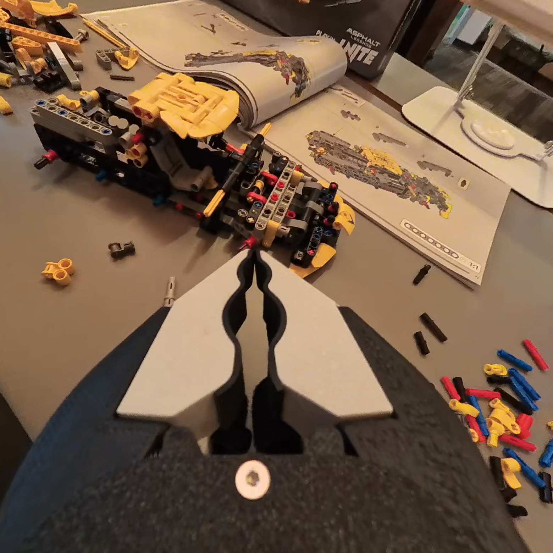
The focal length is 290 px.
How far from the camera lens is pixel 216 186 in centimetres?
22.5

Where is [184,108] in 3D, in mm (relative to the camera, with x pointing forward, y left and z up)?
(183, 60, 108)

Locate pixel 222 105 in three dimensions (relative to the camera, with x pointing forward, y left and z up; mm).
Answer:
(196, 38, 116)

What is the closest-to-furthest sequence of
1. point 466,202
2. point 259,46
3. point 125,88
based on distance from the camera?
point 125,88, point 466,202, point 259,46

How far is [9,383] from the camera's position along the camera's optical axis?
136 mm

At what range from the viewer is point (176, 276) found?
0.192 meters

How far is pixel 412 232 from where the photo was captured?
27.7 centimetres

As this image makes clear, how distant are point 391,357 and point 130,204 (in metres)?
0.211

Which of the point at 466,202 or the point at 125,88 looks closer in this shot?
the point at 125,88

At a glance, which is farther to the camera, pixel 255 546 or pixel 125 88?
pixel 125 88

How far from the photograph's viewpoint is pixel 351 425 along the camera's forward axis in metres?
0.063

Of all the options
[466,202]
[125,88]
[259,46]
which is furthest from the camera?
[259,46]

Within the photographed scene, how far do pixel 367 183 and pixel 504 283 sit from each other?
155 millimetres

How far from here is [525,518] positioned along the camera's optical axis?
17.0cm

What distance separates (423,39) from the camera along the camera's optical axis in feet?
6.405

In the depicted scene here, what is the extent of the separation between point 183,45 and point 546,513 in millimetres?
534

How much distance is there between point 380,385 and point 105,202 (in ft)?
0.729

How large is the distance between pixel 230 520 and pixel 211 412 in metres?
0.026

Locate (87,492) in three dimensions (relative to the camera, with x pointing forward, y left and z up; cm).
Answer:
(4.5, 3.2, -3.6)

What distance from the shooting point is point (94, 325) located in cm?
16.1

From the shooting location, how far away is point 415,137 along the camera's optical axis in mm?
375

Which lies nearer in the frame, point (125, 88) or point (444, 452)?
point (444, 452)

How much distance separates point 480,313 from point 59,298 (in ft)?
1.017
